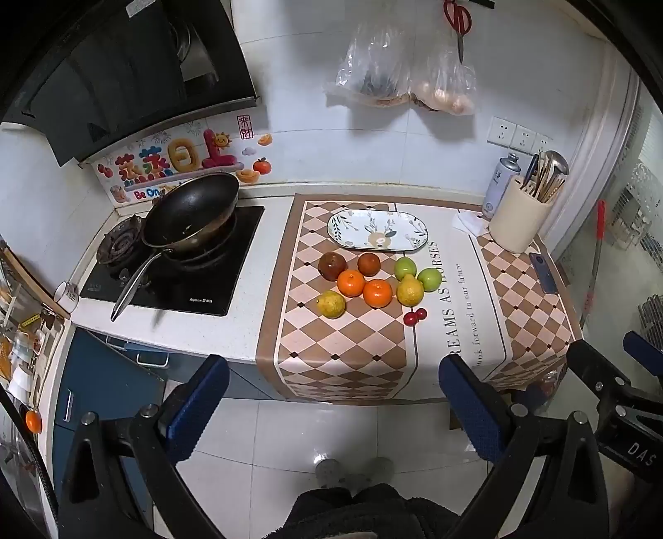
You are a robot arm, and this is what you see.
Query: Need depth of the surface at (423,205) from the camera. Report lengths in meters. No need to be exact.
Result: 0.78 m
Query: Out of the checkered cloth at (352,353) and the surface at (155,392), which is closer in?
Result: The checkered cloth at (352,353)
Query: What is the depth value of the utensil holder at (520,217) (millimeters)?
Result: 557 mm
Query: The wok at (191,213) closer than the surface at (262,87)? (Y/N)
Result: N
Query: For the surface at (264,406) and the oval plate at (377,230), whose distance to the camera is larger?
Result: The surface at (264,406)
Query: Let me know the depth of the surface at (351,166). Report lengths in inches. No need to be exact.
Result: 29 in
